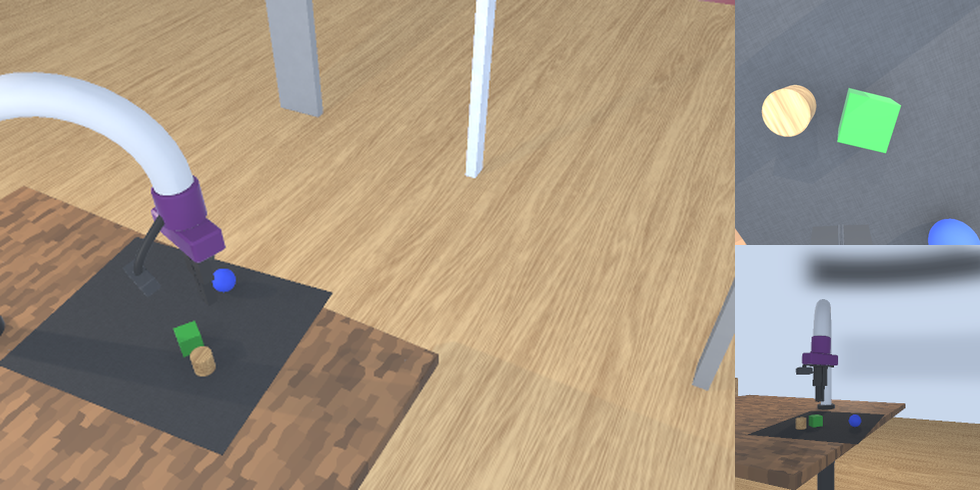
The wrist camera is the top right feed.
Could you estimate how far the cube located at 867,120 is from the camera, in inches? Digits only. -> 5.9
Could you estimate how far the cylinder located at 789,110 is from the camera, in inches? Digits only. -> 5.8
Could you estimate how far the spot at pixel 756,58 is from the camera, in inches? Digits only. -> 6.7
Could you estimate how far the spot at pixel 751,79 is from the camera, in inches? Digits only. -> 6.8
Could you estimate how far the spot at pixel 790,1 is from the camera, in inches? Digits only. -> 6.3
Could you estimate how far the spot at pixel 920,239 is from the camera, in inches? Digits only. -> 8.8
